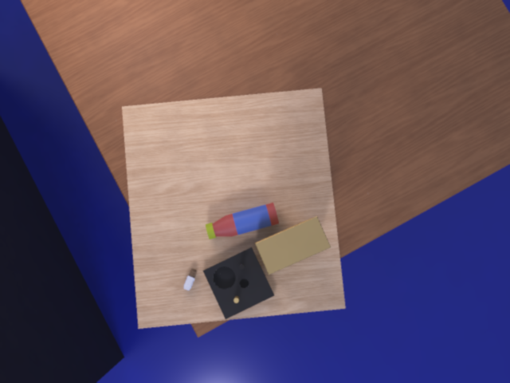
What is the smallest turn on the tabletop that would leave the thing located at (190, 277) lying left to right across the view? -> 68°.
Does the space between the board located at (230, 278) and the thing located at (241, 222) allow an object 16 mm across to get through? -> Yes.
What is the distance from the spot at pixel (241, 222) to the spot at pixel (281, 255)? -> 192 mm.
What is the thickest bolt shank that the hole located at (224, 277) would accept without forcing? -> 43 mm.
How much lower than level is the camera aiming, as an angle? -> 85°.
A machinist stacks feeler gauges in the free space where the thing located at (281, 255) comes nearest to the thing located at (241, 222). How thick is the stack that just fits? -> 15 mm.
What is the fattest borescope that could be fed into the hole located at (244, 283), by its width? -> 18 mm.
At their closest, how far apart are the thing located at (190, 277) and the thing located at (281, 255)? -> 122 mm.
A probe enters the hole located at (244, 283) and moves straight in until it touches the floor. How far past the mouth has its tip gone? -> 12 mm.
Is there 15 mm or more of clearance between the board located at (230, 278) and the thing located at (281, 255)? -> No.
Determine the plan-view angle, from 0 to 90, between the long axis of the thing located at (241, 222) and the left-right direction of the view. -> 15°.
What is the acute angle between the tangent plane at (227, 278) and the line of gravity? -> 90°.
